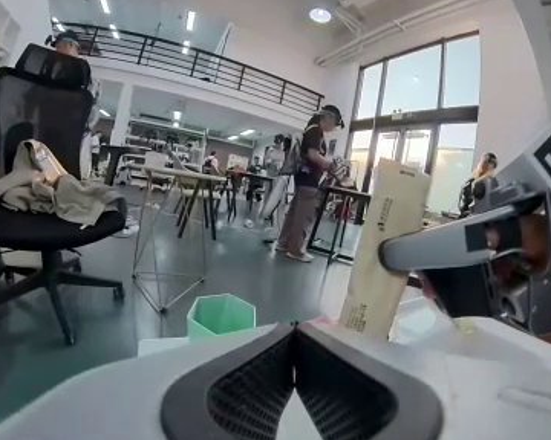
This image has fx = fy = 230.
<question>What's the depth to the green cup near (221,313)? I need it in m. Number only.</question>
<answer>0.24</answer>
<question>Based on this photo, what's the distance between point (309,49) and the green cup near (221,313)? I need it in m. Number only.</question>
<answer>7.63</answer>
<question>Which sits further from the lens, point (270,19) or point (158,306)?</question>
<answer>point (270,19)</answer>
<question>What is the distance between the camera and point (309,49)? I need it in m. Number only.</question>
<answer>5.79</answer>
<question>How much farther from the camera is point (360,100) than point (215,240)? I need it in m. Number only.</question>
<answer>3.19</answer>
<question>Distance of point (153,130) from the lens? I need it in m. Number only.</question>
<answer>5.32</answer>
